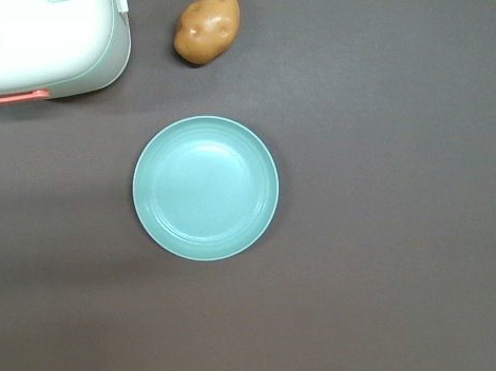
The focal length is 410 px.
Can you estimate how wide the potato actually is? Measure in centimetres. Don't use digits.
nine centimetres
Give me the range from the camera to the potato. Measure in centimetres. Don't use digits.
forty-eight centimetres
